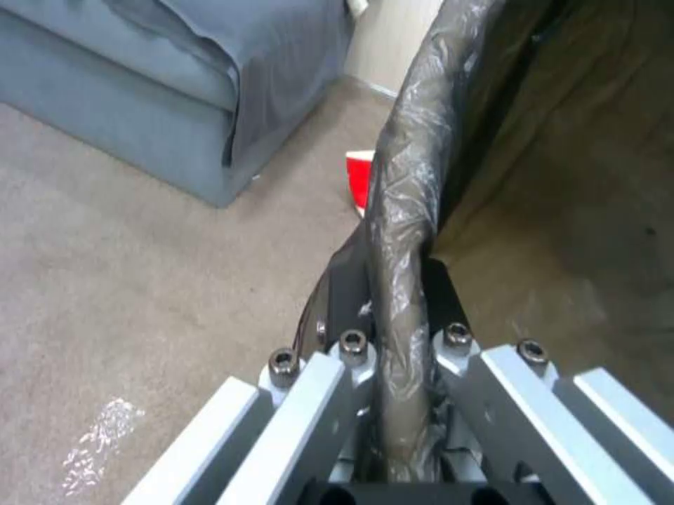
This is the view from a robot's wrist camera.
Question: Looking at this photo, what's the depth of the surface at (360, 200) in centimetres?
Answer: Its depth is about 75 centimetres.

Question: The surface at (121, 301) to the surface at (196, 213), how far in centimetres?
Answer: Around 19 centimetres, point to point.

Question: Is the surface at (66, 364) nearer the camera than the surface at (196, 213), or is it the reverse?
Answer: Pretty sure it's the surface at (66, 364).

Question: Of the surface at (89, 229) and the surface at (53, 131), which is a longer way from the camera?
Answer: The surface at (53, 131).

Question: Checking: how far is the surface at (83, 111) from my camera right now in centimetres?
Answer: Somewhere near 66 centimetres.

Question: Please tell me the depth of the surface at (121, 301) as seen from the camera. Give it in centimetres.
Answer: Close to 50 centimetres.

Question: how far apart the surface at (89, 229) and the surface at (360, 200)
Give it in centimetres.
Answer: 50 centimetres or so.

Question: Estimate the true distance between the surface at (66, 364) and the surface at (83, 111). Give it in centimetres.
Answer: Approximately 41 centimetres.

